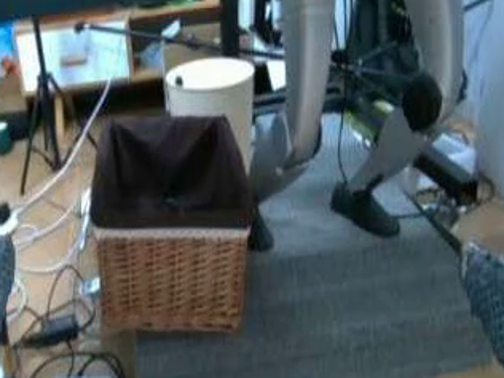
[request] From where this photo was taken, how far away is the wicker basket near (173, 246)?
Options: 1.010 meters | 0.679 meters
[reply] 1.010 meters
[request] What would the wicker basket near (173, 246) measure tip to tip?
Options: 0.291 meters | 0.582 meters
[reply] 0.291 meters
